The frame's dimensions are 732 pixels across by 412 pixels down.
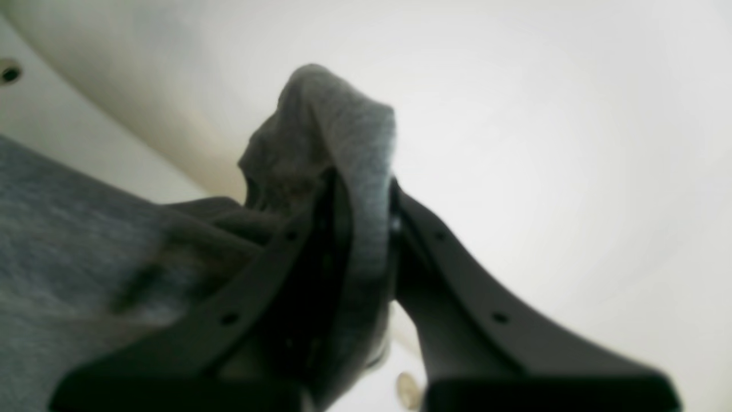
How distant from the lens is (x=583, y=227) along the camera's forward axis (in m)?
0.48

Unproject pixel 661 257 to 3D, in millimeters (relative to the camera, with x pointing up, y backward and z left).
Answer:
(-82, -494, -471)

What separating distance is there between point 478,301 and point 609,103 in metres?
0.49

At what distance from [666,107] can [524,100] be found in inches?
7.43

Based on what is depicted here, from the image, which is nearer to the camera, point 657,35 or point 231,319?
point 231,319

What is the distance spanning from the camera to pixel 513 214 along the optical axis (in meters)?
0.47

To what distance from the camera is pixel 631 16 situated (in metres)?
0.38

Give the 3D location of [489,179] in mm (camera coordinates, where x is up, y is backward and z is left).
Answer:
(40, -453, -177)

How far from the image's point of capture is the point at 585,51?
39.0 cm

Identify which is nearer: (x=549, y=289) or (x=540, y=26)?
(x=540, y=26)

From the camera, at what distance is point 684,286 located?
20.23 inches

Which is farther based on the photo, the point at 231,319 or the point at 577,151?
the point at 577,151

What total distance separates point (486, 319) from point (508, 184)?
17.43 inches

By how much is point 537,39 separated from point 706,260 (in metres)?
0.46

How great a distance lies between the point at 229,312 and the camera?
2.40 inches

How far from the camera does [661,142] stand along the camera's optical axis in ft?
1.40

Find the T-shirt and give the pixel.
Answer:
(320, 119)

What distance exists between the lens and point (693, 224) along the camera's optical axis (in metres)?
0.47
